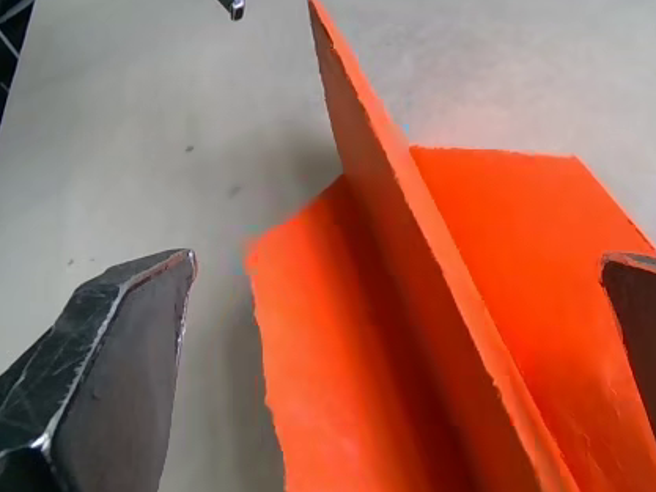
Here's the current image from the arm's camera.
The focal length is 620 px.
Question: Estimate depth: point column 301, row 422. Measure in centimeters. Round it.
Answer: The range from the camera to point column 301, row 422 is 13 centimeters.

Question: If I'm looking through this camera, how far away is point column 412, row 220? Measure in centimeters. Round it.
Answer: The z-distance from the camera to point column 412, row 220 is 11 centimeters.

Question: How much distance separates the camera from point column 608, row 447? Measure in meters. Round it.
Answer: In this image, the depth of point column 608, row 447 is roughly 0.10 meters.

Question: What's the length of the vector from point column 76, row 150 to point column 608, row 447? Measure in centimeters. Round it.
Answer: Point column 608, row 447 lies at a distance from point column 76, row 150 of about 23 centimeters.

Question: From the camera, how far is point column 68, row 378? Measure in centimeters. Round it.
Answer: Seen from the camera, point column 68, row 378 lies at a depth of 7 centimeters.

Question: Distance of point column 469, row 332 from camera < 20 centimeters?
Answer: yes

